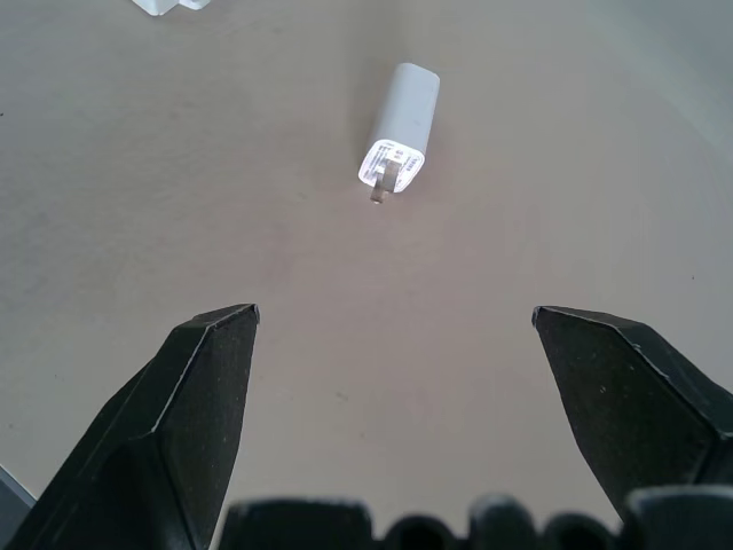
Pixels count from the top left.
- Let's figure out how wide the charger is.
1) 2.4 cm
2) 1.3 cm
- 1
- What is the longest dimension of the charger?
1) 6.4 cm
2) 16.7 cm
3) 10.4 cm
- 1
